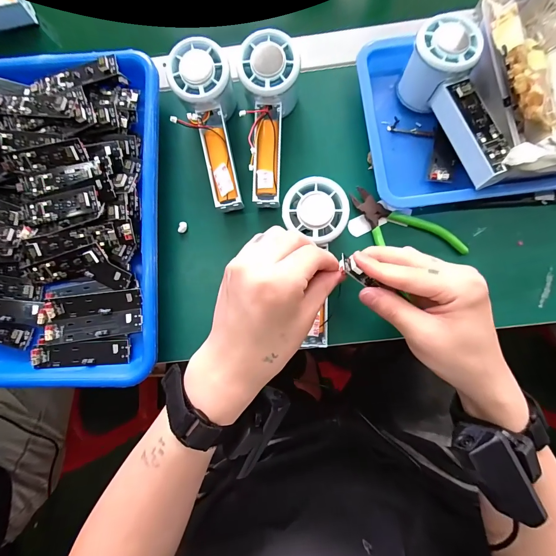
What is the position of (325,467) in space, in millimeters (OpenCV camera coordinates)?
(51, 205, 335)

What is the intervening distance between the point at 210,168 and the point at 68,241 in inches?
6.15

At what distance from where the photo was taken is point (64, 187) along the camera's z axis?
31.0 cm

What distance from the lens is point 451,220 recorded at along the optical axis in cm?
32.0

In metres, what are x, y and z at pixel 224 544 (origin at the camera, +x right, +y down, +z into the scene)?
(-0.052, 0.260, 0.302)

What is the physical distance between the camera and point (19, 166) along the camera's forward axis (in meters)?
0.31

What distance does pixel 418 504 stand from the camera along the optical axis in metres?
0.31

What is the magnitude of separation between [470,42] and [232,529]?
19.96 inches

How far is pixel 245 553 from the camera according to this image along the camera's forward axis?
0.950 feet

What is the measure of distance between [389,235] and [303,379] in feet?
1.67

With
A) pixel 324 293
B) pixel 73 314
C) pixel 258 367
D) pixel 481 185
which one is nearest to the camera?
pixel 258 367

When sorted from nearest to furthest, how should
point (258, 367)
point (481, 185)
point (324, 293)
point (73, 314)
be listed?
point (258, 367)
point (324, 293)
point (481, 185)
point (73, 314)

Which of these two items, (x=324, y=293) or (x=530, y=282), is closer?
(x=324, y=293)

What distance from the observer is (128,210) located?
0.999 ft

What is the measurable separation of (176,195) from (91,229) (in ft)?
0.30

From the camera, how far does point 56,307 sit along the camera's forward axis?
310mm

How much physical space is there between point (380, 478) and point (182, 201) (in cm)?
36.4

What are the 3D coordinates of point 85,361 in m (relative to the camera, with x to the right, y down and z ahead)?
(-0.192, 0.083, 0.308)

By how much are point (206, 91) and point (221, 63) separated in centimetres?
2.7

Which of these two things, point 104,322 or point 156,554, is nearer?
point 156,554

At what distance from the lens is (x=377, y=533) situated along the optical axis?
297mm

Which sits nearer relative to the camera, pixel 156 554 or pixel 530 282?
pixel 156 554

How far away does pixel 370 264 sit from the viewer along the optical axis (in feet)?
0.78
